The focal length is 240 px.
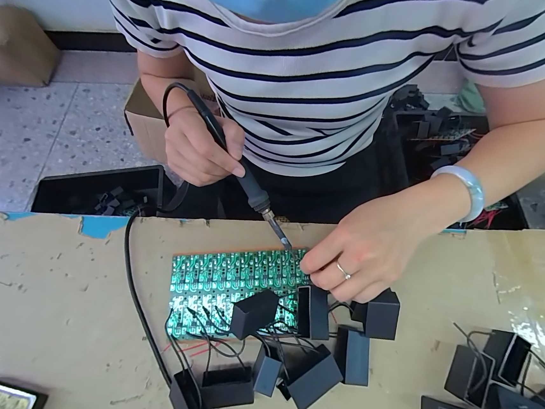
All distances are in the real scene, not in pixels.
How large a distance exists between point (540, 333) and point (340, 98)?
1.116 ft

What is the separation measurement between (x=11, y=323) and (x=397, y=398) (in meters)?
0.425

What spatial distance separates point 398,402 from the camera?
0.250m

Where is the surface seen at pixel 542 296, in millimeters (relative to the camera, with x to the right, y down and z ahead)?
(313, 107, 284)

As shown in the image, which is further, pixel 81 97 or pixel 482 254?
pixel 81 97

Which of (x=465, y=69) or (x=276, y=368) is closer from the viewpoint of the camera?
(x=276, y=368)

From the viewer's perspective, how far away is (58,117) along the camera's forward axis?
1.326 meters

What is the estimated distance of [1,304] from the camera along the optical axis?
0.277 meters

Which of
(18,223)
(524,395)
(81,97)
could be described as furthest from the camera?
(81,97)

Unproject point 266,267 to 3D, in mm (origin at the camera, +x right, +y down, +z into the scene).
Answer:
(-6, 74, 285)

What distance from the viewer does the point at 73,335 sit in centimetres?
27.0

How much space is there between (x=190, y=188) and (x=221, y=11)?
31.9 cm

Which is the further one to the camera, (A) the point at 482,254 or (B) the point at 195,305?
(A) the point at 482,254

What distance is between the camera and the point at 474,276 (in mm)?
294

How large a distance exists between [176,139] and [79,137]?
138.8 centimetres

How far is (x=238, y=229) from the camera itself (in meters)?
0.310

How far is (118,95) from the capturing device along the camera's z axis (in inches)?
54.15

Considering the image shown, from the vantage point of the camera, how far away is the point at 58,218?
0.318 meters

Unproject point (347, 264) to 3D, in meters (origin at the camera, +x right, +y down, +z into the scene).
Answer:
(0.068, 0.055, 0.222)

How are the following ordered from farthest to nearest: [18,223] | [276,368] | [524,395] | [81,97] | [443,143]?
[81,97]
[443,143]
[18,223]
[524,395]
[276,368]

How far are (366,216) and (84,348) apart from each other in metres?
0.329

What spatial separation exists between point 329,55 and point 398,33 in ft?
0.190

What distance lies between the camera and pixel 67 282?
11.38 inches
